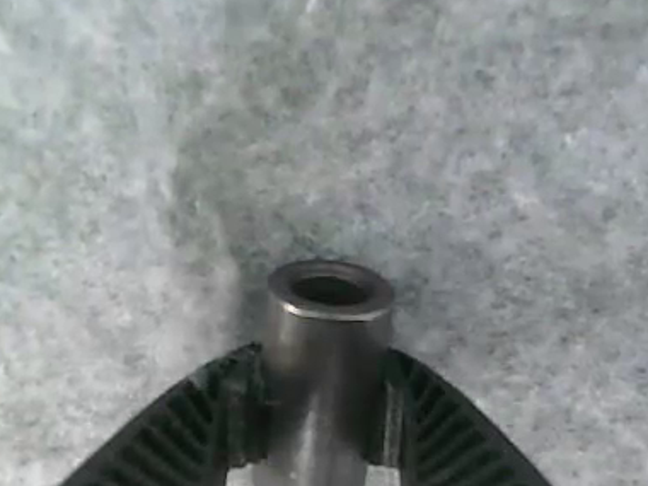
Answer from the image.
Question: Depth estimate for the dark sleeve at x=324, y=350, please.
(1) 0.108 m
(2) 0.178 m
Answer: 1

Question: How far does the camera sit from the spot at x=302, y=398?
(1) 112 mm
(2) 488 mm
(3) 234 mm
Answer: 1

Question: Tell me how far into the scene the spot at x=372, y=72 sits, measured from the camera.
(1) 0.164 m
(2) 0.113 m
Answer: 2

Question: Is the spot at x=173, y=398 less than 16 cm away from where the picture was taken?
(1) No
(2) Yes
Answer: 2

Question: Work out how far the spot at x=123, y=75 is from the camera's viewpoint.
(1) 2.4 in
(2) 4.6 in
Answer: 2

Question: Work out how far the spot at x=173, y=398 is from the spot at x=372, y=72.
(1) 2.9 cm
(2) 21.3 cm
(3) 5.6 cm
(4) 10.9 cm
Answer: 3

